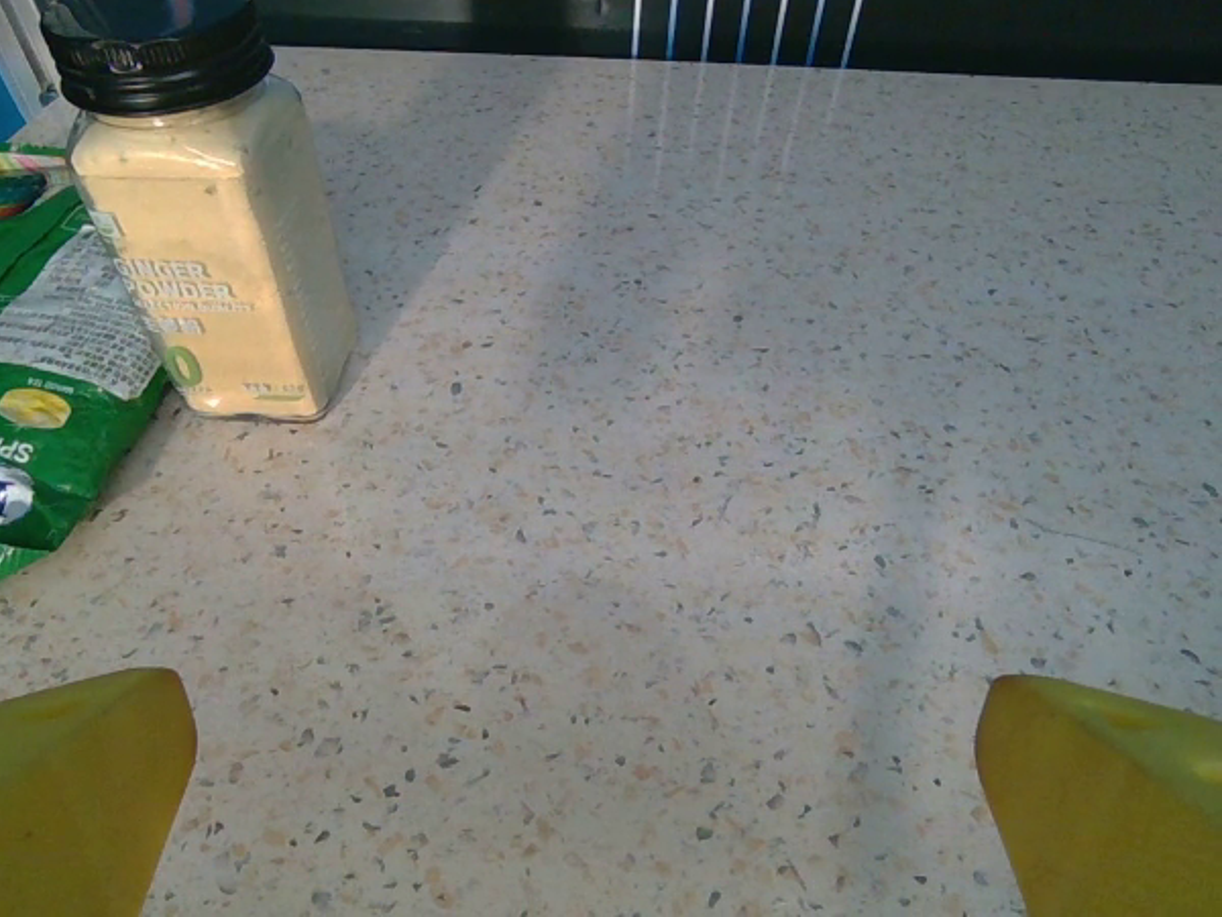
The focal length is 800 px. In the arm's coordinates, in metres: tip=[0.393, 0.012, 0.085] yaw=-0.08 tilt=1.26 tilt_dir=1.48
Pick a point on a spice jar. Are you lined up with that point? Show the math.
Spice jar: at (214, 225)
Where the gripper would land if lowered vertically: (568, 897)
Offset right in the image ≈ -0.083 m
Offset up in the image ≈ 0.114 m
Image right, in the arm's axes = (cos(yaw), sin(yaw)) = (cos(-0.08), sin(-0.08)) = (0.997, -0.080)
Image up, in the arm's axes = (-sin(yaw), cos(yaw)) = (0.080, 0.997)
Move = offset right × image right + offset up × image up = -0.083 × (0.997, -0.080) + 0.114 × (0.080, 0.997) = (-0.074, 0.120) m
New position = tip + move = (0.393, 0.012) + (-0.074, 0.120) = (0.319, 0.132) m
Distance to move = √((-0.074)² + 0.120²) = 0.141 m
Lined up (within 0.02 m)? 0.141 ≥ 0.02, so no
